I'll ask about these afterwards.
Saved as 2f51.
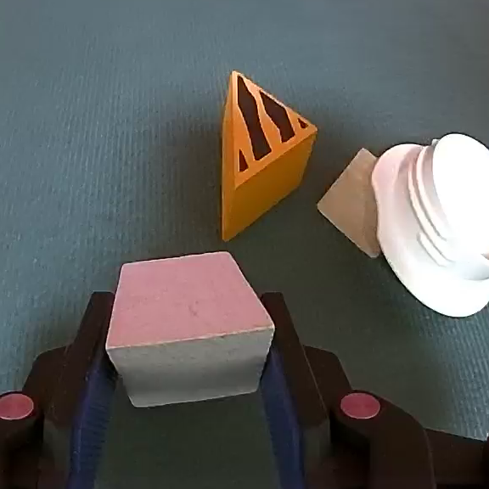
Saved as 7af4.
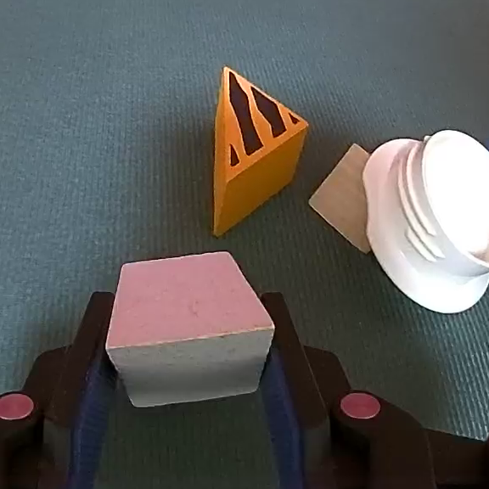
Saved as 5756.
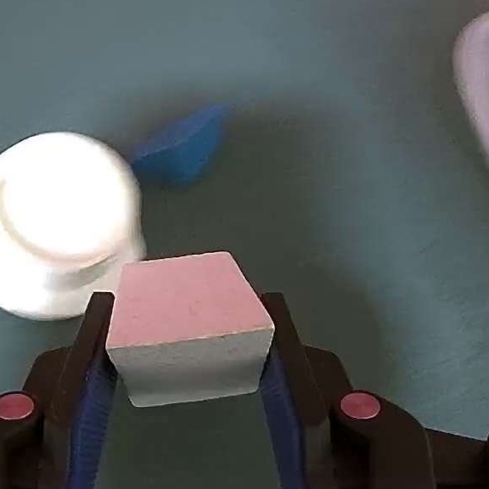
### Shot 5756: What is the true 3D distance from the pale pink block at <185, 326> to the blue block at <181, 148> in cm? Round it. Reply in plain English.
They're about 11 centimetres apart.

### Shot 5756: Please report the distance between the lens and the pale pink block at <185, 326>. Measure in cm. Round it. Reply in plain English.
10 centimetres.

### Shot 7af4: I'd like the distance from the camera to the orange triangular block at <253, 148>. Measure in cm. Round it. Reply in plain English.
Around 16 centimetres.

